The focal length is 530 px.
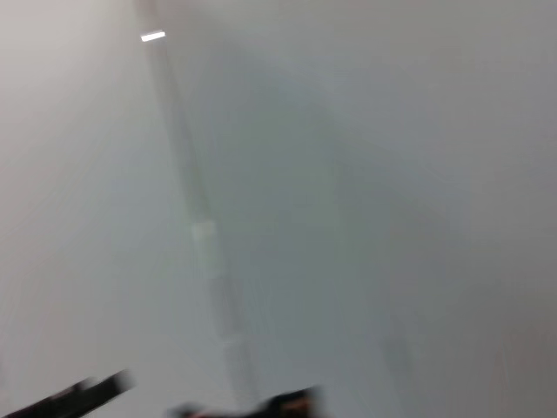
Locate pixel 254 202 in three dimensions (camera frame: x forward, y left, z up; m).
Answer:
(0.852, 0.048, 0.013)

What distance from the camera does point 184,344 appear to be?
89.6 cm

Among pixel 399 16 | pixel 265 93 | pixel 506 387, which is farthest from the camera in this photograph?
pixel 265 93

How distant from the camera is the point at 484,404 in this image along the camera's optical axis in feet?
1.912

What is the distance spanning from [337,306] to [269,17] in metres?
0.436

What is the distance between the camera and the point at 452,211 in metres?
0.590

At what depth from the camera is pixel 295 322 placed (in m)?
0.813

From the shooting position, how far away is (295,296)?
2.656 ft

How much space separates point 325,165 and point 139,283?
401 mm

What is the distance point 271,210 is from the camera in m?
0.833

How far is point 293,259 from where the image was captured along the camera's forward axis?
80.6 centimetres

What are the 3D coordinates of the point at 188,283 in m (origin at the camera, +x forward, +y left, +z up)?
(0.889, 0.162, -0.123)

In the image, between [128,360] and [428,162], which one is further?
[128,360]

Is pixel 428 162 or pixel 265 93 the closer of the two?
pixel 428 162

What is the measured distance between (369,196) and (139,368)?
1.614ft

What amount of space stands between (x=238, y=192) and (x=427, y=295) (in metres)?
0.362

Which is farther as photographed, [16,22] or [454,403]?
[16,22]

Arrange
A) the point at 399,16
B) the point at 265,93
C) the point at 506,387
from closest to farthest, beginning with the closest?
the point at 506,387, the point at 399,16, the point at 265,93

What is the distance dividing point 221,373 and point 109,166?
0.403 meters

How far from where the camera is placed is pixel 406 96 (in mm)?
626

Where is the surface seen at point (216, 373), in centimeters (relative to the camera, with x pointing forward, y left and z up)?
(87.5, 11.2, -26.9)

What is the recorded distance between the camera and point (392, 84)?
2.099 ft

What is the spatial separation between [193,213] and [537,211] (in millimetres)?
539
